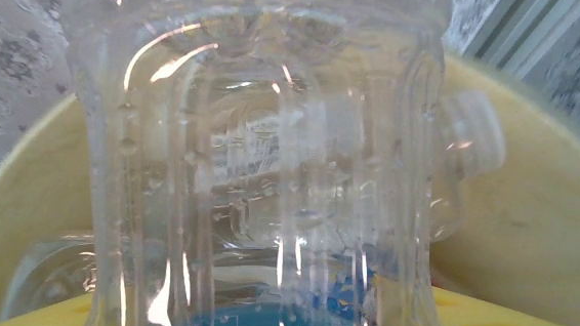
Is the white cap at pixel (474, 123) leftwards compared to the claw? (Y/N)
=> N
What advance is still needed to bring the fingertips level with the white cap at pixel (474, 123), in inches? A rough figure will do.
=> About 4in
